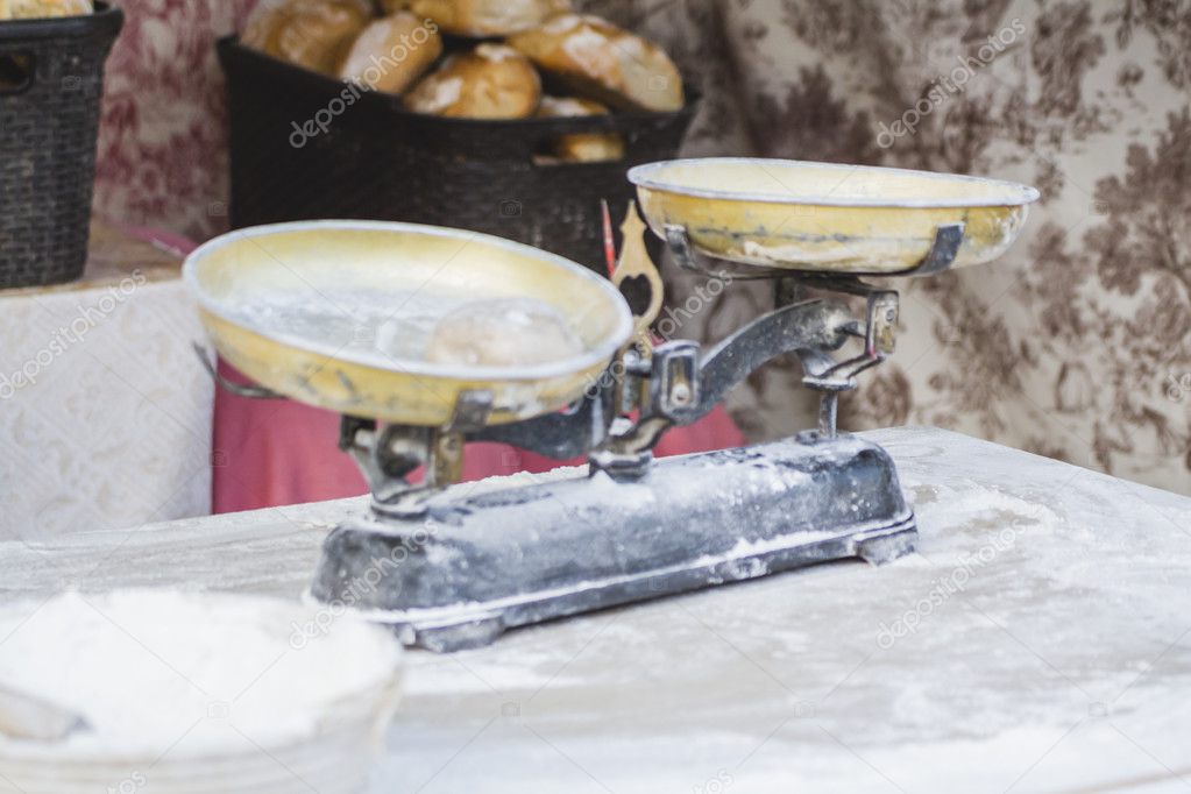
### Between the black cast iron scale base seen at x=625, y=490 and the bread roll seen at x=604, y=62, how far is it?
It's about 0.80 metres.

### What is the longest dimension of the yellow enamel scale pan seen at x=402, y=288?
I make the yellow enamel scale pan seen at x=402, y=288 about 0.25 metres.

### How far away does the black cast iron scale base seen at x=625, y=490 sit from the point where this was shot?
1.42 metres or so.

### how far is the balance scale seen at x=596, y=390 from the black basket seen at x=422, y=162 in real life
Estimated: 0.69 metres.

